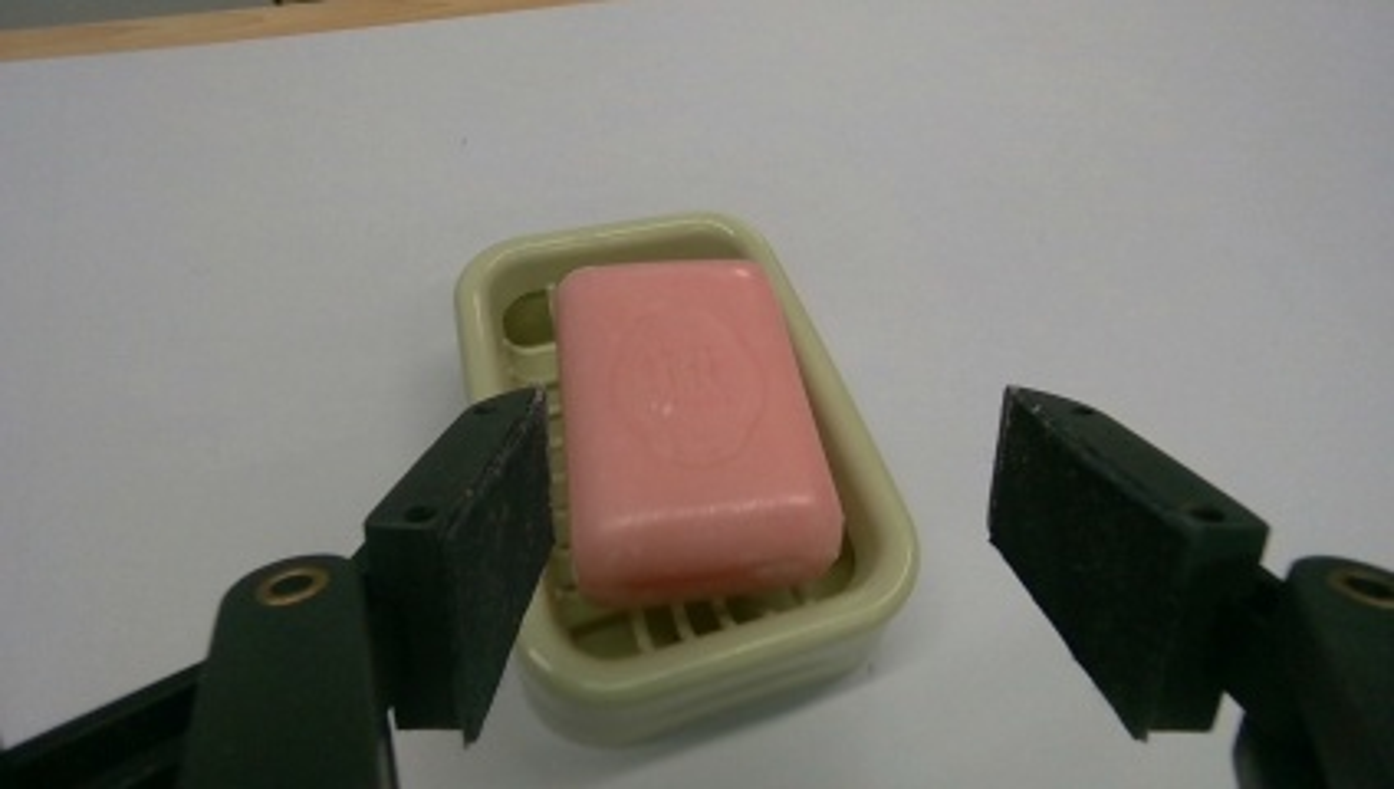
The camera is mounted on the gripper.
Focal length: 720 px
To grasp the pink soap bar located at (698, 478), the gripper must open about 2.0in.
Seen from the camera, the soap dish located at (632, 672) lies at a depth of 5.1in.
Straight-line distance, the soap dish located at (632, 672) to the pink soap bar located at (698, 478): 1.5in.
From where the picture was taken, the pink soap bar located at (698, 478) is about 5.3in away.
